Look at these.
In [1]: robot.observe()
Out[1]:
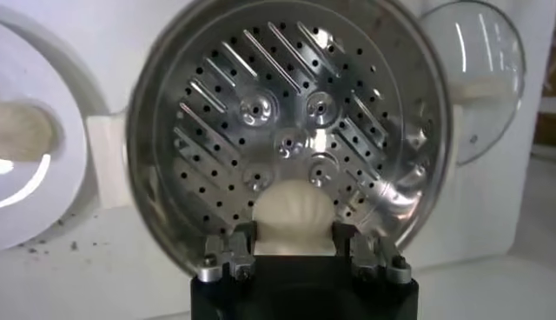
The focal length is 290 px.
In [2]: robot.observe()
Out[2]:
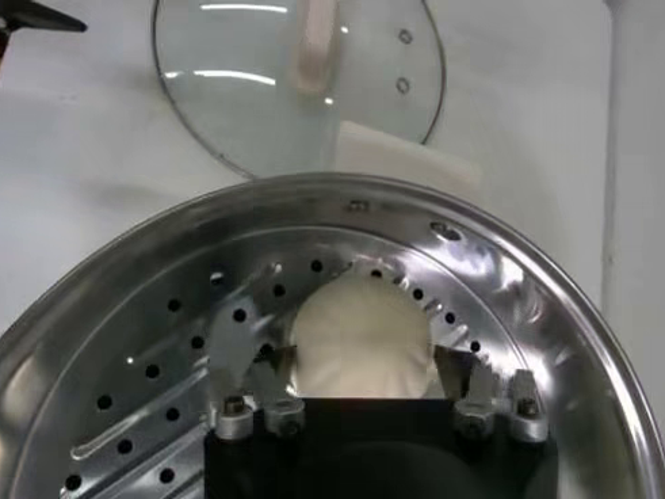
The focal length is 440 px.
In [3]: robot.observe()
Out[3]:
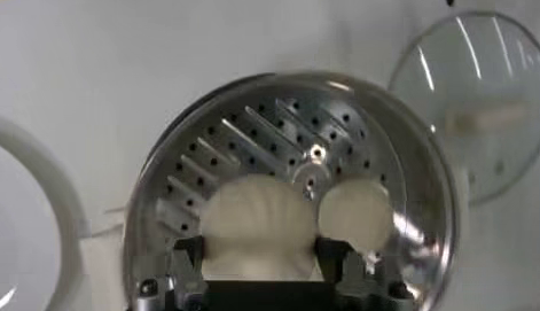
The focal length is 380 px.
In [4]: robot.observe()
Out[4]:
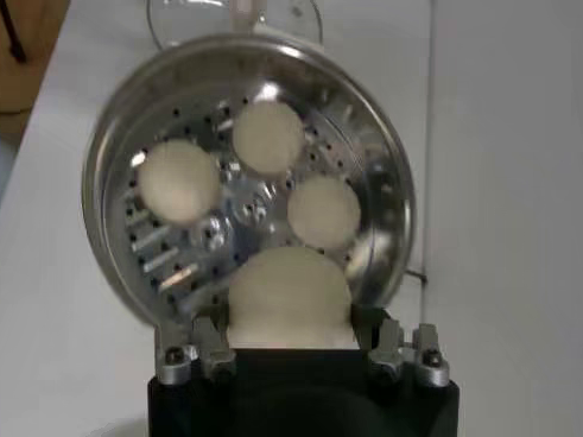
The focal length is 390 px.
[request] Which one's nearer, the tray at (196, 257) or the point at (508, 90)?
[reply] The tray at (196, 257)
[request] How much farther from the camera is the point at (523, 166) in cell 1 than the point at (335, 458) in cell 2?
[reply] 0.449 meters
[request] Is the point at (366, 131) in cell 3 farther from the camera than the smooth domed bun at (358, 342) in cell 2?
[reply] Yes
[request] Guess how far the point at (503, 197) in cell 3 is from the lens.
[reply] About 0.626 meters
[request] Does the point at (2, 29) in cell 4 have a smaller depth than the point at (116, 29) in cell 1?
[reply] No
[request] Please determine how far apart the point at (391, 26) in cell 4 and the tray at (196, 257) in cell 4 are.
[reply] About 0.583 meters
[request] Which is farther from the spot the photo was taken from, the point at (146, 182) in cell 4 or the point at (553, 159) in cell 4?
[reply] The point at (553, 159) in cell 4
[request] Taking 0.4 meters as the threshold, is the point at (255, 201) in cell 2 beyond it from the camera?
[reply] No
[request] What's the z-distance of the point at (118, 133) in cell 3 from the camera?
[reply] About 0.466 meters
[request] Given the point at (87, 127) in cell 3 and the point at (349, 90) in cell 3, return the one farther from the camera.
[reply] The point at (87, 127) in cell 3
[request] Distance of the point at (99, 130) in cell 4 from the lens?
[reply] About 0.307 meters
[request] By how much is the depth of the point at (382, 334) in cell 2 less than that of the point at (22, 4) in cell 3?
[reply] 0.186 meters
